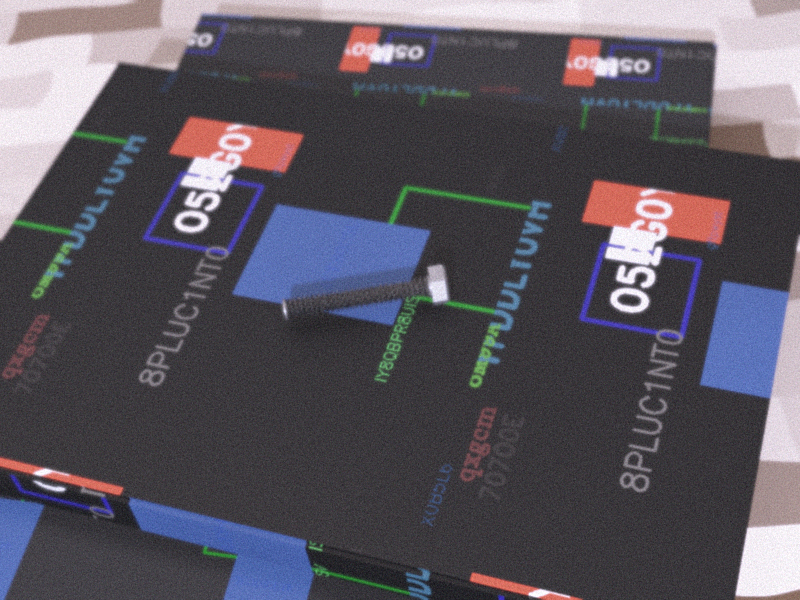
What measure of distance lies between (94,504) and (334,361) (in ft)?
0.189

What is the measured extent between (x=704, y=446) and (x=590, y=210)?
6.7 cm

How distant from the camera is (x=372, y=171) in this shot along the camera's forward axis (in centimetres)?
31.5

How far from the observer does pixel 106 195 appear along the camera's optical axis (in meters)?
0.319

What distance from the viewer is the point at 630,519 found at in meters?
0.249

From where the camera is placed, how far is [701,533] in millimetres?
246

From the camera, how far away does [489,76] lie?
349 mm

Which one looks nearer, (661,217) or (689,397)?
(689,397)

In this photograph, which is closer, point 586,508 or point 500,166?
point 586,508

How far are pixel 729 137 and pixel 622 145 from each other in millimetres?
45

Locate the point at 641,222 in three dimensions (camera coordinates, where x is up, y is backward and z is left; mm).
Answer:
(18, -296, -55)

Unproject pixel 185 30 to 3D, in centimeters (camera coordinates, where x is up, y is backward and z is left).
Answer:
(8.1, -39.3, 6.4)

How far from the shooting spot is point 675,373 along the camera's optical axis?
269 mm

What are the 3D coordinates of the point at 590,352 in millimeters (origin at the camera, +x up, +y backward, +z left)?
(-11, -275, -40)

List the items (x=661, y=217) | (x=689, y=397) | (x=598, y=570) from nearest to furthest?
(x=598, y=570)
(x=689, y=397)
(x=661, y=217)

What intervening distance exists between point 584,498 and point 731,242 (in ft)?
0.241

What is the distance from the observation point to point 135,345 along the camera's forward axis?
288 mm

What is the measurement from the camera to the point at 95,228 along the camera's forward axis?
31.2 centimetres

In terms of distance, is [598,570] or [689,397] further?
[689,397]

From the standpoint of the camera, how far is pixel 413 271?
29.4cm

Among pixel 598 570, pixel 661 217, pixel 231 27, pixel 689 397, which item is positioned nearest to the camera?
pixel 598 570

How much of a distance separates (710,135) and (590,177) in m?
0.054
